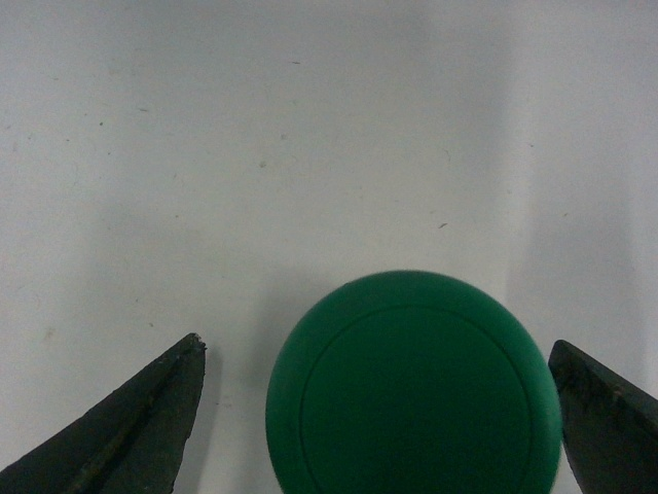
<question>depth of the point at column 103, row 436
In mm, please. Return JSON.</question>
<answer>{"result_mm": 67}</answer>
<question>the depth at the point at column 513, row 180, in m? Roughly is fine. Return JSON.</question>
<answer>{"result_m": 0.14}</answer>
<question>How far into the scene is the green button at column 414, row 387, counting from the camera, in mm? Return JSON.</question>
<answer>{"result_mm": 66}</answer>
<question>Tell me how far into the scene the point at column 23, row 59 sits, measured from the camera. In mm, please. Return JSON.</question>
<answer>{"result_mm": 154}</answer>
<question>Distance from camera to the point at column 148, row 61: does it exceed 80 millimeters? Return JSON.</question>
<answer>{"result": true}</answer>
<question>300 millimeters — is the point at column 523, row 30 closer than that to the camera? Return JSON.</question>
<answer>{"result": true}</answer>
